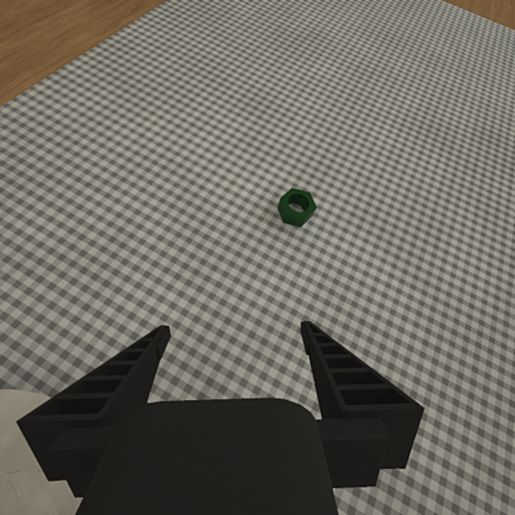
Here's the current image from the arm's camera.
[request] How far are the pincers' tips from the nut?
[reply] ~128 millimeters
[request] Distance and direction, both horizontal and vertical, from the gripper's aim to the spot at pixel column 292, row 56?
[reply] Right 57 millimeters, then up 175 millimeters
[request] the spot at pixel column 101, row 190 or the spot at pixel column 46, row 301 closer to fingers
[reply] The spot at pixel column 46, row 301
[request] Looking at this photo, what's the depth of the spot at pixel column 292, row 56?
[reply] ~308 millimeters
